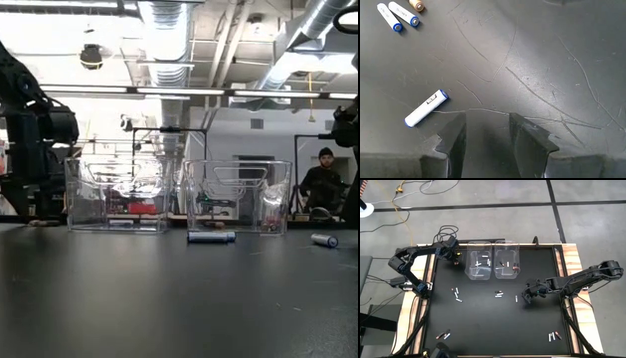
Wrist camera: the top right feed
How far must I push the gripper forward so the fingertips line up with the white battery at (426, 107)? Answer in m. Looks like 0.031 m.
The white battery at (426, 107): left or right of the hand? For the white battery at (426, 107), it's left.
